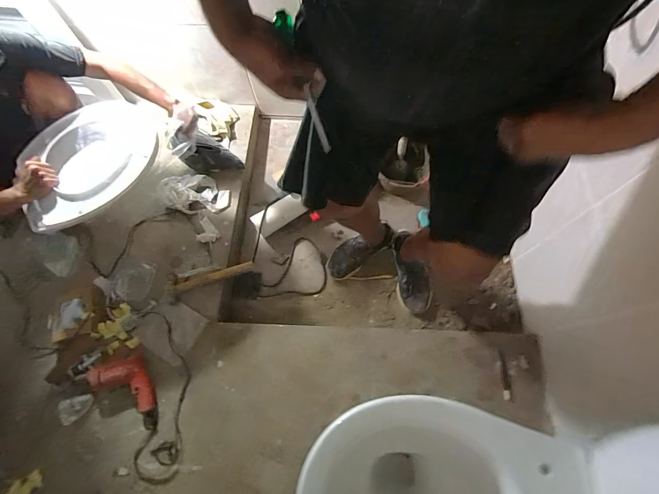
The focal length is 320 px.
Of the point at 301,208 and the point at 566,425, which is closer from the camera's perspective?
the point at 566,425

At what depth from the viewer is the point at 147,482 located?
873mm

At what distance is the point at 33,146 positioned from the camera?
0.93 meters

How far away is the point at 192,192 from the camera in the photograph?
1198 mm

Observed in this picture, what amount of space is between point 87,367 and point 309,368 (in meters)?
0.68

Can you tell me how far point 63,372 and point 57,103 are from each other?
2.659ft

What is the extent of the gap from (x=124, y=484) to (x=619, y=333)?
4.230ft

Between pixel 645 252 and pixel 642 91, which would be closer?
pixel 642 91

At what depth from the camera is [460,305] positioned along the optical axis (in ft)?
3.52

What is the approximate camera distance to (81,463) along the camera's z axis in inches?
34.64

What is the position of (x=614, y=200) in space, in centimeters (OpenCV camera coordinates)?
(61.9, -10.1, 69.1)

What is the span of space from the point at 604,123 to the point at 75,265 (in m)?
1.54

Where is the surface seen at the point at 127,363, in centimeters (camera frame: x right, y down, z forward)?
(-63.0, 36.3, 99.2)

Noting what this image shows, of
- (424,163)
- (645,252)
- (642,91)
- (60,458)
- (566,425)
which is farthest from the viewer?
(424,163)

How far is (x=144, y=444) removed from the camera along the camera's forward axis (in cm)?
91.3

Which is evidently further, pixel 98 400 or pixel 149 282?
pixel 149 282

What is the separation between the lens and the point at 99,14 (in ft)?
3.86

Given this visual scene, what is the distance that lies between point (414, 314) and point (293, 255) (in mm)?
488

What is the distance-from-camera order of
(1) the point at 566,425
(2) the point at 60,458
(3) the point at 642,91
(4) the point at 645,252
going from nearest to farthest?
(3) the point at 642,91 < (4) the point at 645,252 < (1) the point at 566,425 < (2) the point at 60,458

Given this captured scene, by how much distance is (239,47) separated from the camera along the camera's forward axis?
1.410 feet

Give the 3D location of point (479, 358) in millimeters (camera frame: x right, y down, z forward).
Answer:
(455, 339, 966)

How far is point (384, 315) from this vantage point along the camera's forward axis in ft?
3.57

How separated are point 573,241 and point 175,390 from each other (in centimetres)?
119.0
